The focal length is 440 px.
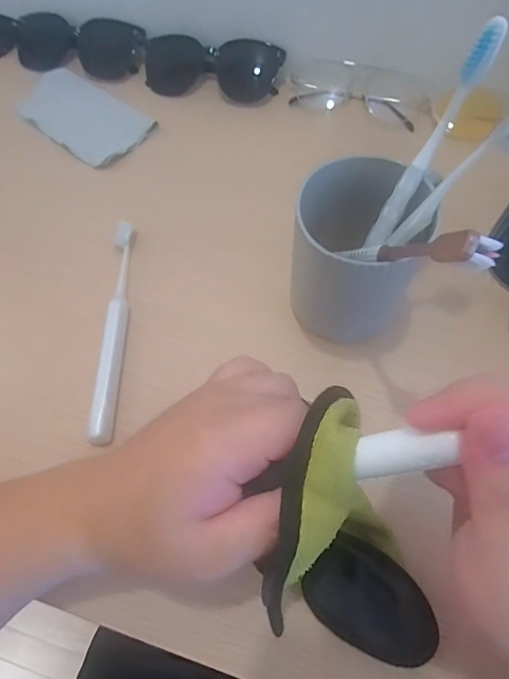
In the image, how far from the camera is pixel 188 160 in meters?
0.415

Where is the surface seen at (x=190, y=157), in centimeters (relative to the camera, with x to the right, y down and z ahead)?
(-6.1, -17.3, 41.7)

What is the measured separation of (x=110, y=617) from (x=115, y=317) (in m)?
0.193

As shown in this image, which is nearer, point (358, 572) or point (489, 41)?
point (489, 41)

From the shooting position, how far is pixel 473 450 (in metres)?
0.133

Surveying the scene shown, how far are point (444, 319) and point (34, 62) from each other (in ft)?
1.565

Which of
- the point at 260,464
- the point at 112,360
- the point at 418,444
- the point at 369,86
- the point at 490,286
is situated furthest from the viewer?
the point at 369,86

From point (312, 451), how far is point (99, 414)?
178 millimetres

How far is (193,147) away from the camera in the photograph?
1.378ft

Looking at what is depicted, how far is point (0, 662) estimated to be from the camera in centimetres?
87.5

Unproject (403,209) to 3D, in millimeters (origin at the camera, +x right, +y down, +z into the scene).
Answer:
(90, -79, 265)

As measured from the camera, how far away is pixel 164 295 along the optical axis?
362 mm

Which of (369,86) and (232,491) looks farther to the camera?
(369,86)

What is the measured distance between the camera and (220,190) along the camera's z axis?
1.362ft

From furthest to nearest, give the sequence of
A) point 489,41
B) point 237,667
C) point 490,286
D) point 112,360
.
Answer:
point 490,286
point 112,360
point 237,667
point 489,41

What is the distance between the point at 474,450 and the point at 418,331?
204 mm

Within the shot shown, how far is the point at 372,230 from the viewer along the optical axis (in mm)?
281

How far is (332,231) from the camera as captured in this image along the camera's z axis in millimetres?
280

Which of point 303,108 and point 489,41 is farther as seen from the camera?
point 303,108

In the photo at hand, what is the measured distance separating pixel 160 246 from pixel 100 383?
0.451 ft

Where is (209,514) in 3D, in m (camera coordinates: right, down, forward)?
(-0.018, 0.070, 0.175)

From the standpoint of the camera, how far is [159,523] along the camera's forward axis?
0.577ft

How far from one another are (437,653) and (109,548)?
0.608 ft
